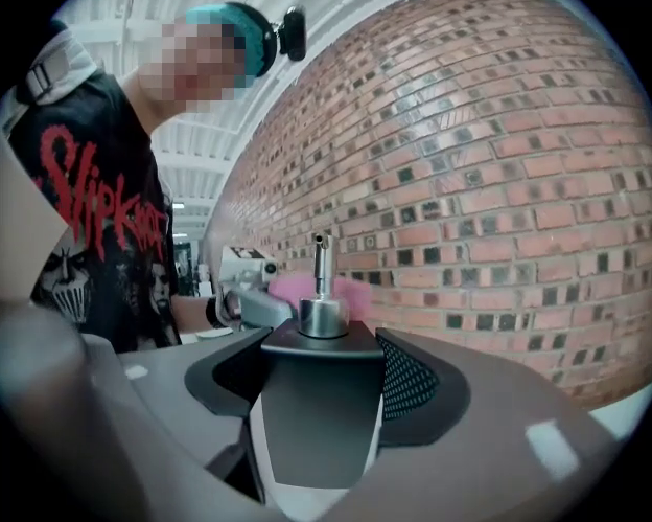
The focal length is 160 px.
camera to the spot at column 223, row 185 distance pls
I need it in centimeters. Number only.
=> 218.1
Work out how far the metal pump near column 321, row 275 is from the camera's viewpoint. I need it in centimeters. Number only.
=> 10.3
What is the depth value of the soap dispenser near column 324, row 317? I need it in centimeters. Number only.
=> 9.8
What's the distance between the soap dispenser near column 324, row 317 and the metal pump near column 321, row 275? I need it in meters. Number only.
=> 0.027
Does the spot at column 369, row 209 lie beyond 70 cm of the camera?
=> no
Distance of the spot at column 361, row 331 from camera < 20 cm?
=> yes
